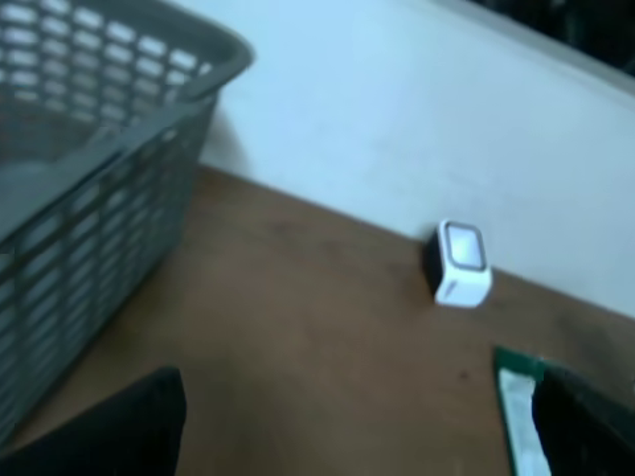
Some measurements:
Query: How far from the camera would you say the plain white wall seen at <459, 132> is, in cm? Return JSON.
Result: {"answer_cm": 64.8}
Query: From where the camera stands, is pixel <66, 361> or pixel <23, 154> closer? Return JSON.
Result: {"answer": "pixel <66, 361>"}
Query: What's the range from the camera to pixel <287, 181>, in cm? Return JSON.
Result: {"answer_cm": 75.2}
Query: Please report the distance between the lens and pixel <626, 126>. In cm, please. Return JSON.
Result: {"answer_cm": 59.7}
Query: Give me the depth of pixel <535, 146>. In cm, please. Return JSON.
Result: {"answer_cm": 63.9}
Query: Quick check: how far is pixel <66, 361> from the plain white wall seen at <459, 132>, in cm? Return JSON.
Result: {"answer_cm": 57.6}
